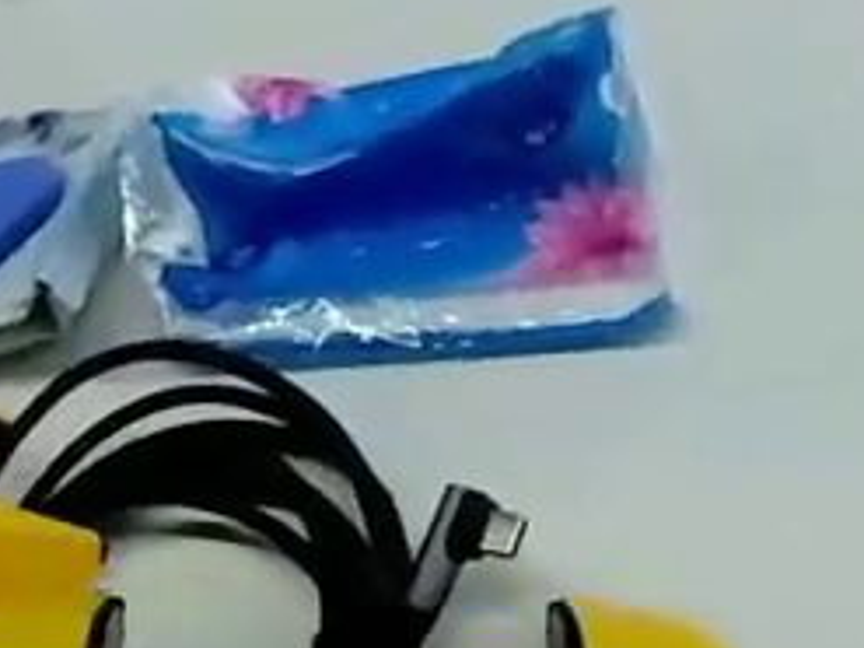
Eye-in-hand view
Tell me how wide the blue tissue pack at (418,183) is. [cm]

13.5 centimetres.

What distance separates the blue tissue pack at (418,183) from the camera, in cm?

18.5 centimetres.

